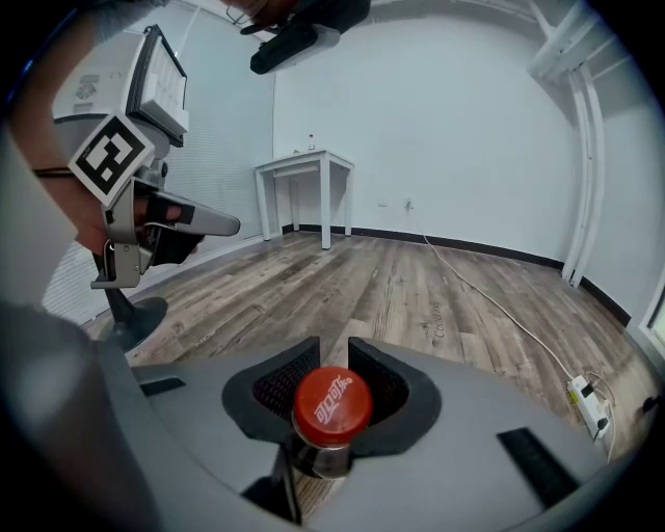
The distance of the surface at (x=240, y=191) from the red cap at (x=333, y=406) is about 1.65m.
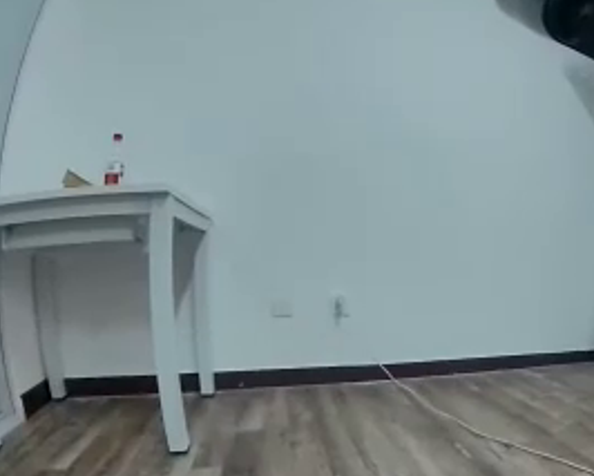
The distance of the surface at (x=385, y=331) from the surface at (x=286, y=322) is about 0.48m.
